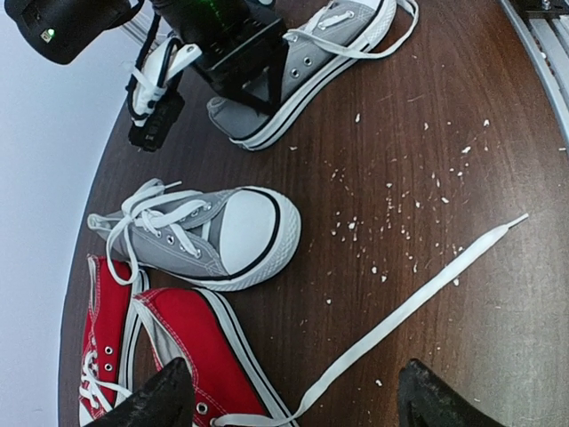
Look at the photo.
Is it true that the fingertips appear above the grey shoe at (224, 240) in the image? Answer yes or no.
No
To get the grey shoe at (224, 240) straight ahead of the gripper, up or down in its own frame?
down
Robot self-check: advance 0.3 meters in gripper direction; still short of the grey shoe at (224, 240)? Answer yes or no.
No
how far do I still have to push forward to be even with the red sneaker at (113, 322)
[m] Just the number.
0.14
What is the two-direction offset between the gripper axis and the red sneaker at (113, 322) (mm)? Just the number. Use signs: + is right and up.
(-195, -123)
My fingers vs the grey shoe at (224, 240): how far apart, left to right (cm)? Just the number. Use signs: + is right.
-6
